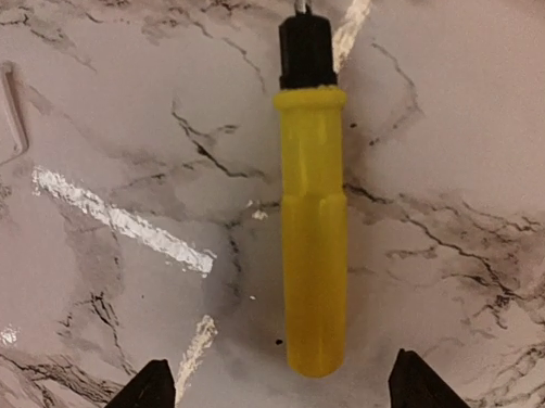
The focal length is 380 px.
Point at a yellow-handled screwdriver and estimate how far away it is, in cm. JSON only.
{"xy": [312, 245], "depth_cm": 9.0}
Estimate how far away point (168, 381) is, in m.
0.09
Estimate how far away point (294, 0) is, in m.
0.10
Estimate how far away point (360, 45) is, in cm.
9.7
